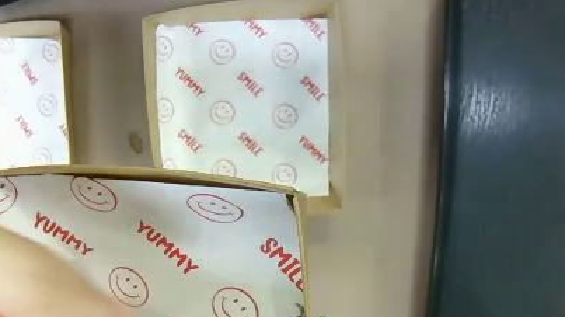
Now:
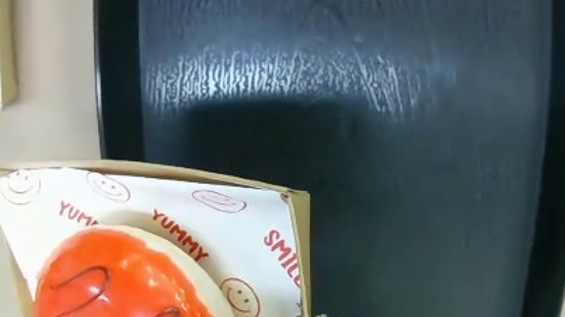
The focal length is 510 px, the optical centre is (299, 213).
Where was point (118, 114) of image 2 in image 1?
[446, 209]
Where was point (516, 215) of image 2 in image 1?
out of view
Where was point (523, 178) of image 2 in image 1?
out of view
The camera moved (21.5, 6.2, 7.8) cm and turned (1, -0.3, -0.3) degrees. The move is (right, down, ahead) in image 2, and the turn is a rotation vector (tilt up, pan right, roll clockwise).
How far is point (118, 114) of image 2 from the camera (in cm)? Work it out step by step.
In image 1: (446, 209)
Lens distortion: too large to triangulate
Depth ≈ 28.3 cm
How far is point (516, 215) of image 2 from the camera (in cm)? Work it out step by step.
In image 1: out of view, so can't triangulate
Depth ≈ 30.8 cm
